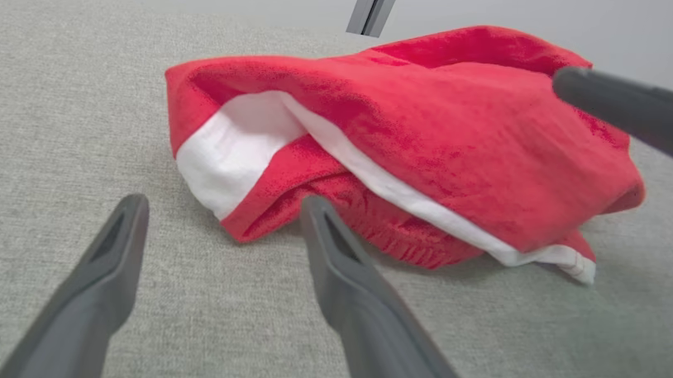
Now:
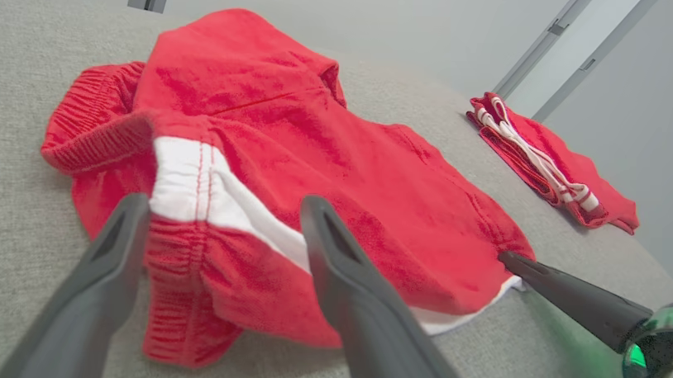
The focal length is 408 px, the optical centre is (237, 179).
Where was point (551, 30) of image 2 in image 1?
out of view
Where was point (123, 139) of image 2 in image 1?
hidden
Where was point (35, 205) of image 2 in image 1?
hidden
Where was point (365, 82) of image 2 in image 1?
hidden
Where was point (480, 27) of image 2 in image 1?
out of view
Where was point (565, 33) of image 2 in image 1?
out of view
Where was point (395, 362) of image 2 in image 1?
on the gripper
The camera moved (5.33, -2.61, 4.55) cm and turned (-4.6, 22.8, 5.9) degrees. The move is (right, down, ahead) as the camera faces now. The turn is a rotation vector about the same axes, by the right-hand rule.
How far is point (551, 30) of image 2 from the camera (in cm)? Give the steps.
In image 1: out of view, so can't triangulate
Depth ≈ 104.5 cm
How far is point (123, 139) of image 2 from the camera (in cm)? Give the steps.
In image 1: hidden, so can't triangulate
Depth ≈ 16.2 cm
